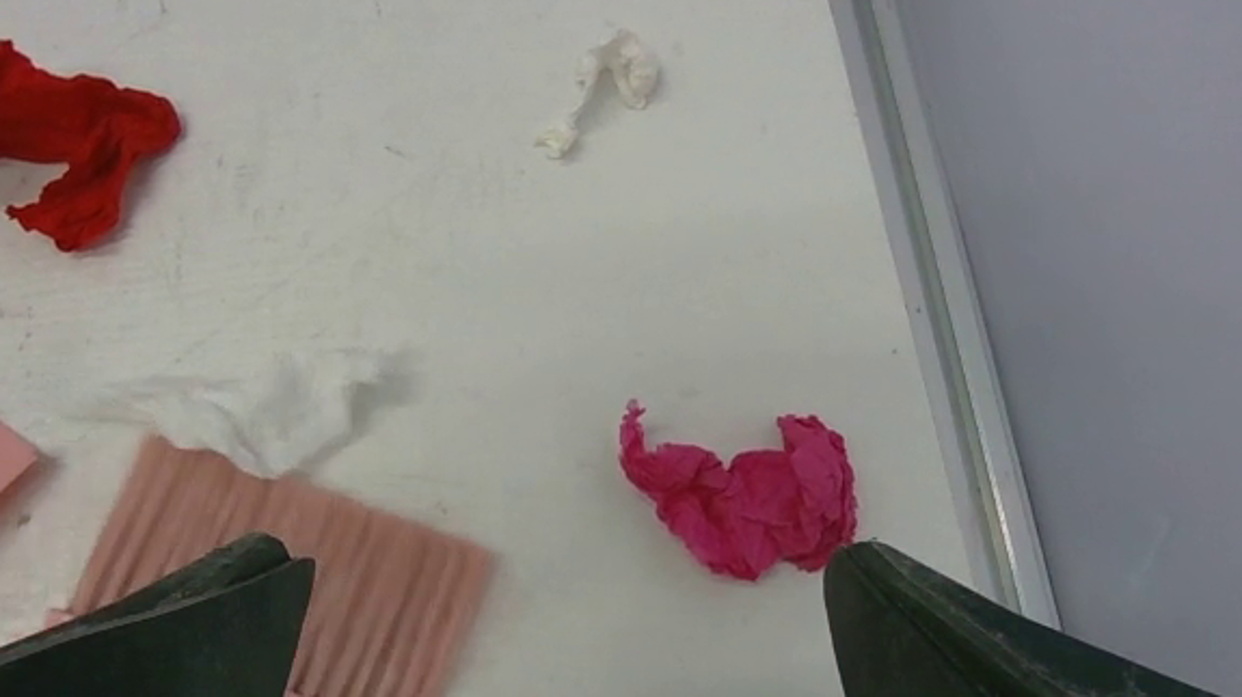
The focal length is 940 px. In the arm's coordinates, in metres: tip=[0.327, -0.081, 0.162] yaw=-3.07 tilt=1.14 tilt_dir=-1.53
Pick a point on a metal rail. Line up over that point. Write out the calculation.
Metal rail: at (923, 270)
Spot straight below the gripper: (529, 626)
Offset right in the picture ≈ 0.149 m
Offset up in the picture ≈ 0.137 m
Picture right, in the arm's axes = (cos(yaw), sin(yaw)) = (cos(-3.07), sin(-3.07)) = (-0.997, -0.072)
Picture up, in the arm's axes = (-sin(yaw), cos(yaw)) = (0.072, -0.997)
Move = offset right · picture right + offset up · picture up = 0.149 · (-0.997, -0.072) + 0.137 · (0.072, -0.997) = (-0.139, -0.147) m
Target = tip + move = (0.327, -0.081) + (-0.139, -0.147) = (0.188, -0.228) m
Length of the move = √((-0.139)² + (-0.147)²) = 0.202 m
Lined up to begin with (within 0.02 m)? 0.202 ≥ 0.02, so no
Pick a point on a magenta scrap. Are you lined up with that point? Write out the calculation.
Magenta scrap: at (741, 497)
Spot straight below the gripper: (529, 626)
Offset right in the picture ≈ 0.067 m
Offset up in the picture ≈ 0.040 m
Picture right, in the arm's axes = (cos(yaw), sin(yaw)) = (cos(-3.07), sin(-3.07)) = (-0.997, -0.072)
Picture up, in the arm's axes = (-sin(yaw), cos(yaw)) = (0.072, -0.997)
Move = offset right · picture right + offset up · picture up = 0.067 · (-0.997, -0.072) + 0.040 · (0.072, -0.997) = (-0.064, -0.045) m
Target = tip + move = (0.327, -0.081) + (-0.064, -0.045) = (0.263, -0.126) m
Length of the move = √((-0.064)² + (-0.045)²) = 0.078 m
Lined up (within 0.02 m)? 0.078 ≥ 0.02, so no
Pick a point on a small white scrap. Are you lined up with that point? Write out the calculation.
Small white scrap: at (638, 76)
Spot straight below the gripper: (529, 626)
Offset right in the picture ≈ 0.036 m
Offset up in the picture ≈ 0.200 m
Picture right, in the arm's axes = (cos(yaw), sin(yaw)) = (cos(-3.07), sin(-3.07)) = (-0.997, -0.072)
Picture up, in the arm's axes = (-sin(yaw), cos(yaw)) = (0.072, -0.997)
Move = offset right · picture right + offset up · picture up = 0.036 · (-0.997, -0.072) + 0.200 · (0.072, -0.997) = (-0.021, -0.202) m
Target = tip + move = (0.327, -0.081) + (-0.021, -0.202) = (0.306, -0.283) m
Length of the move = √((-0.021)² + (-0.202)²) = 0.203 m
Lined up (within 0.02 m)? 0.203 ≥ 0.02, so no
